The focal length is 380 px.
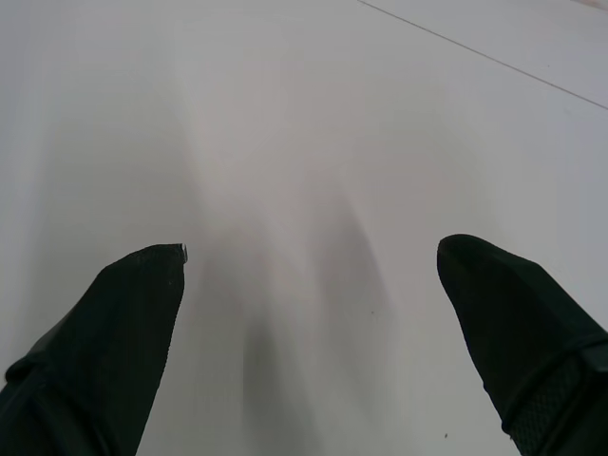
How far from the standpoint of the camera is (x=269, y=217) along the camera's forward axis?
0.150 meters

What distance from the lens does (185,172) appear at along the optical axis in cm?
15.1

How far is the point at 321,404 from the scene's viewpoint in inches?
4.63

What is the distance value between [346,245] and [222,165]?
2.40 inches

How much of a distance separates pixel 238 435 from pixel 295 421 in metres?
0.018

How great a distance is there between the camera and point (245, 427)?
0.108 m

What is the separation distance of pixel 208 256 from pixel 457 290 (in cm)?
8.4

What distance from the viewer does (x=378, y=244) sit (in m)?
0.153

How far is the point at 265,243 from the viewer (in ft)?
0.472

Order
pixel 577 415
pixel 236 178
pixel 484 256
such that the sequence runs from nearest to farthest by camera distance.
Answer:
pixel 577 415 < pixel 484 256 < pixel 236 178

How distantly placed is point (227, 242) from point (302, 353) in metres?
0.048

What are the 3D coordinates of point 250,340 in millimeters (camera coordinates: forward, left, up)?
(123, 16, -37)

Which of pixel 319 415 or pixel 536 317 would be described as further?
pixel 319 415

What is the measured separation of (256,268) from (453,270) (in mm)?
71

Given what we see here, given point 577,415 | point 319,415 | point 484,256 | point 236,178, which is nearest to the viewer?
point 577,415

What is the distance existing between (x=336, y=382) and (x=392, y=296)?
0.039 metres

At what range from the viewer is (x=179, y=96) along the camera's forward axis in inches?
6.64

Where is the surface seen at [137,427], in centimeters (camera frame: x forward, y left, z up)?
(7.0, 3.0, -3.8)

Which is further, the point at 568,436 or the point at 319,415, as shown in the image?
the point at 319,415

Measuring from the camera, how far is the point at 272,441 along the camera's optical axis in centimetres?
10.9

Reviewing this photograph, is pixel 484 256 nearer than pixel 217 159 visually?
Yes

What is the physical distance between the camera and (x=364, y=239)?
0.153m

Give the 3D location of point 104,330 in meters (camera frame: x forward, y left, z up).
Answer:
(0.061, 0.032, -0.017)
